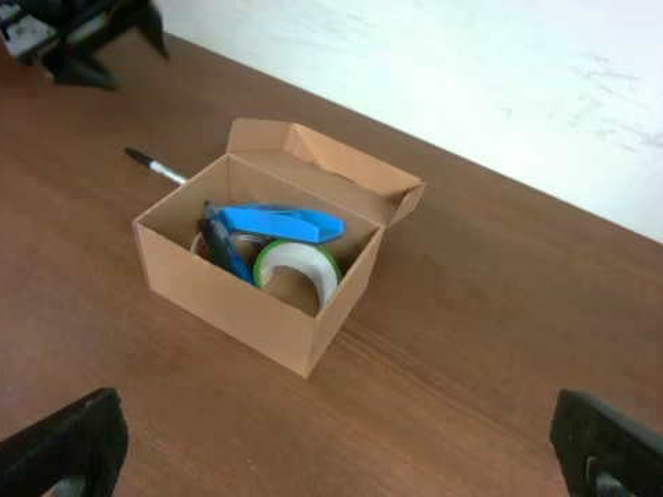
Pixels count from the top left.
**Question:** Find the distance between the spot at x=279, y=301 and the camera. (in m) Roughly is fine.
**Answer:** 0.36 metres.

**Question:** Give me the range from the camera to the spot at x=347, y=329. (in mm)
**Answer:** 474 millimetres.

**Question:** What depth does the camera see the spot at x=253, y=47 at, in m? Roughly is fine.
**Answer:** 0.80 metres.

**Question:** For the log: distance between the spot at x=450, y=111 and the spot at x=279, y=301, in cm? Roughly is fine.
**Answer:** 48 centimetres.

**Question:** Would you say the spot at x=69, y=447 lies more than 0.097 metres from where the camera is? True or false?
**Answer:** False.

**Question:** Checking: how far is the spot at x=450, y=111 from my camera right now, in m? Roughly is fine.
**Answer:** 0.69 metres.

